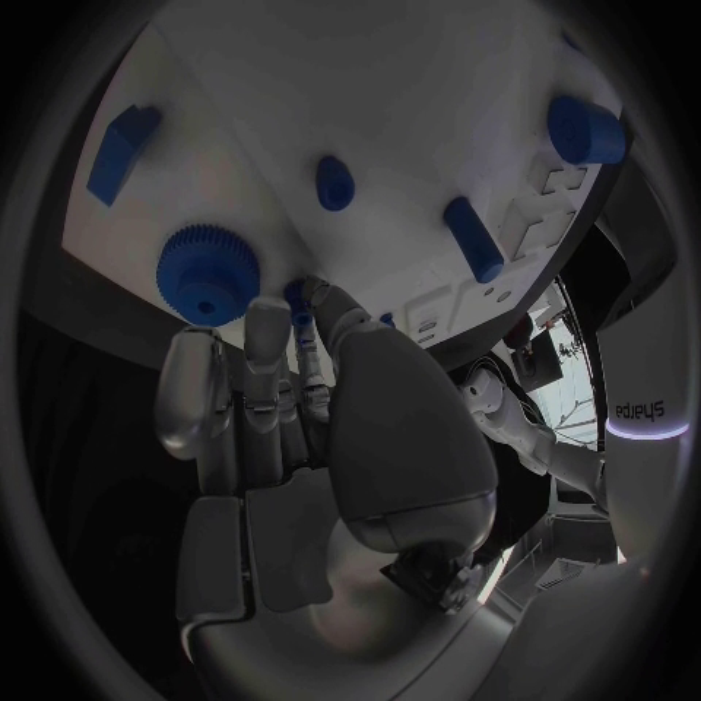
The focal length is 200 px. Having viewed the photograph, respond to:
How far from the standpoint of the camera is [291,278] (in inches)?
4.84

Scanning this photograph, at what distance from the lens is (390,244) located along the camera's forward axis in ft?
0.336

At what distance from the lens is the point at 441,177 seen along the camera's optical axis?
0.234 feet

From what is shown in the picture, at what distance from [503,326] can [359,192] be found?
48.9 cm

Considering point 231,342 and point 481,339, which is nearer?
point 231,342

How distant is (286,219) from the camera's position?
8.8cm

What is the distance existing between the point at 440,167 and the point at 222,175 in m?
0.094

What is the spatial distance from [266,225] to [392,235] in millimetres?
66

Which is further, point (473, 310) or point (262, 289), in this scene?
point (473, 310)

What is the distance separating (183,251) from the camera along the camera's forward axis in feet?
0.226

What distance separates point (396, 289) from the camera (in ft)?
0.542

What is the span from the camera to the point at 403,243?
103 mm

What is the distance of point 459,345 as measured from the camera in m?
0.393

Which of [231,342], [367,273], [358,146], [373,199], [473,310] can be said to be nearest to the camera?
[358,146]

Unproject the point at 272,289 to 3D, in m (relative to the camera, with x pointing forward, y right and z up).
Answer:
(0.126, -0.050, 0.033)

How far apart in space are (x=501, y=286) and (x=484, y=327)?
0.608 feet

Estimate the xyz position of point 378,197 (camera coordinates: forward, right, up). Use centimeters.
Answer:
(7.7, 1.5, 5.4)
